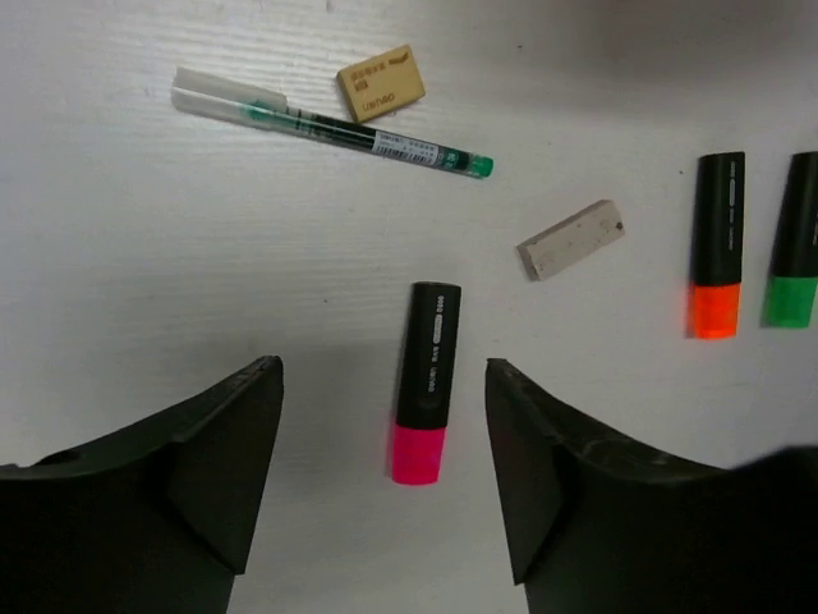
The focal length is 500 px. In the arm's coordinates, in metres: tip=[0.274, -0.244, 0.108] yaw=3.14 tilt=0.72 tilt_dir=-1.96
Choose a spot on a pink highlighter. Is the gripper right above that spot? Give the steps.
Pink highlighter: at (427, 371)
Where the gripper would land: (326, 303)
Gap right in the image: about 0.047 m
Gap up in the image: about -0.034 m
Image right, in the arm's axes = (cos(yaw), sin(yaw)) = (cos(3.14), sin(3.14)) = (-1.000, 0.002)
Image up, in the arm's axes = (-sin(yaw), cos(yaw)) = (-0.002, -1.000)
Move = gap right * image right + gap up * image up = 0.047 * (-1.000, 0.002) + (-0.034) * (-0.002, -1.000) = (-0.047, 0.034) m
Target = tip + move = (0.274, -0.244) + (-0.047, 0.034) = (0.227, -0.210) m
Distance to move = sqrt((-0.047)^2 + 0.034^2) = 0.058 m
Lined up (within 0.02 m)? 0.058 >= 0.02, so no
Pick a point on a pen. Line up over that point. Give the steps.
Pen: at (197, 92)
Where the gripper would land: (326, 303)
Gap right in the image: about -0.050 m
Gap up in the image: about 0.093 m
Image right, in the arm's axes = (cos(yaw), sin(yaw)) = (cos(3.14), sin(3.14)) = (-1.000, 0.002)
Image up, in the arm's axes = (-sin(yaw), cos(yaw)) = (-0.002, -1.000)
Move = gap right * image right + gap up * image up = -0.050 * (-1.000, 0.002) + 0.093 * (-0.002, -1.000) = (0.050, -0.093) m
Target = tip + move = (0.274, -0.244) + (0.050, -0.093) = (0.324, -0.337) m
Distance to move = sqrt(0.050^2 + (-0.093)^2) = 0.106 m
Already lined up (within 0.02 m)? 0.106 >= 0.02, so no
